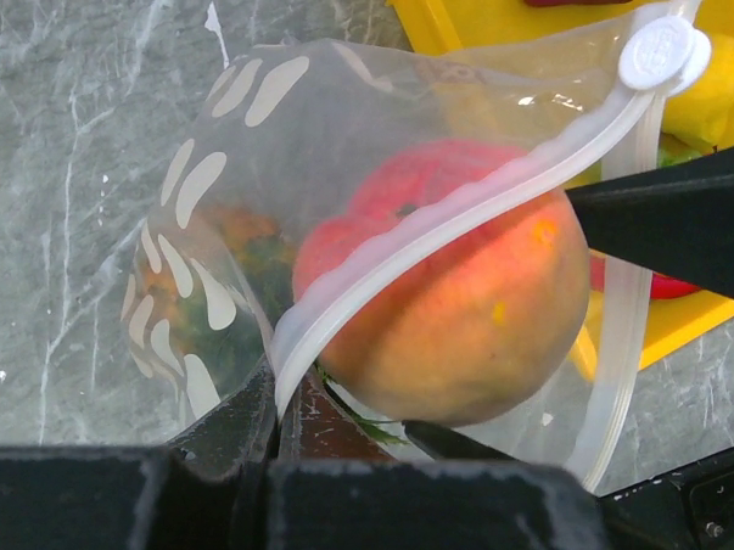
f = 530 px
If I flick the yellow tray located at (672,329) sideways toward whichever left-or-right border of the image is closest, does it go right or left?
Right

Tapping the yellow tray located at (672,329) on its right edge sends it which way, away from the centre or toward the centre of the image?
Toward the centre

